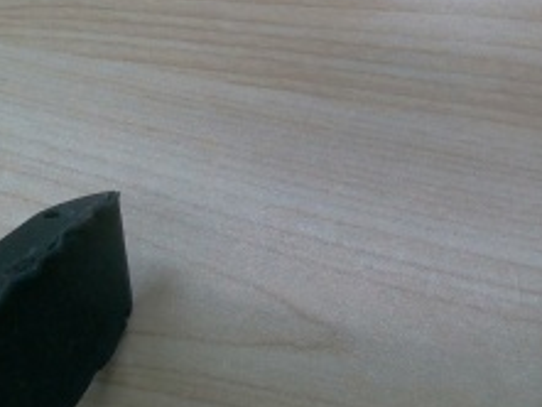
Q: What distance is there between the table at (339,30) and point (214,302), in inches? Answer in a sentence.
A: In the real scene, the table at (339,30) and point (214,302) are separated by 2.7 inches, point to point.
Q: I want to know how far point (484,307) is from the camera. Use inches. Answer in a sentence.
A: In this image, the depth of point (484,307) is roughly 3.7 inches.
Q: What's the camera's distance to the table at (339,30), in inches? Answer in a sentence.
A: In this image, the depth of the table at (339,30) is roughly 4.8 inches.
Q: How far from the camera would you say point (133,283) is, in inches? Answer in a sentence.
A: Relative to the camera, point (133,283) sits at a depth of 4.1 inches.
